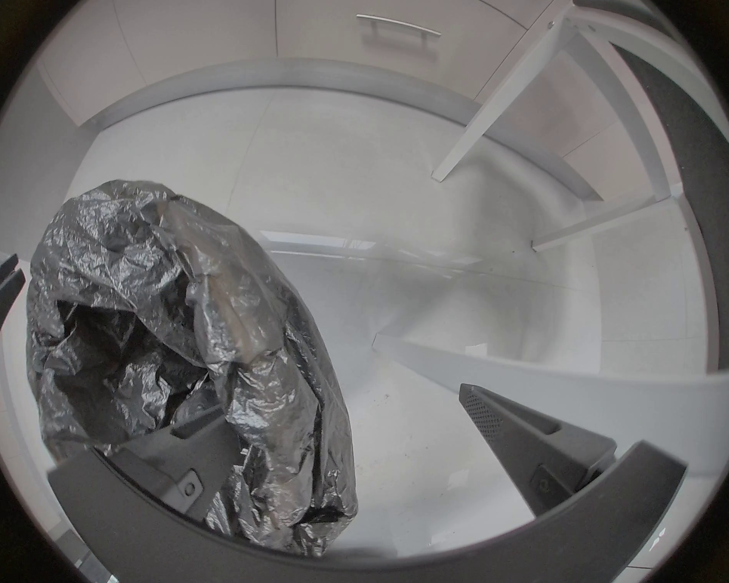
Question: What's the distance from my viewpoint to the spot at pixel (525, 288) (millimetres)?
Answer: 409 millimetres

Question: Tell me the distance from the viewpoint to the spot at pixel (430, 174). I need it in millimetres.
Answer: 388 millimetres

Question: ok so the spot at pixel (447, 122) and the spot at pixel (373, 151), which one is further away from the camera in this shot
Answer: the spot at pixel (447, 122)

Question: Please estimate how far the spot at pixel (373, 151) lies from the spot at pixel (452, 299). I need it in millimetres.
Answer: 342 millimetres

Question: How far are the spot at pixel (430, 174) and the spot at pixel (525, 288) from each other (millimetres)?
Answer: 353 millimetres

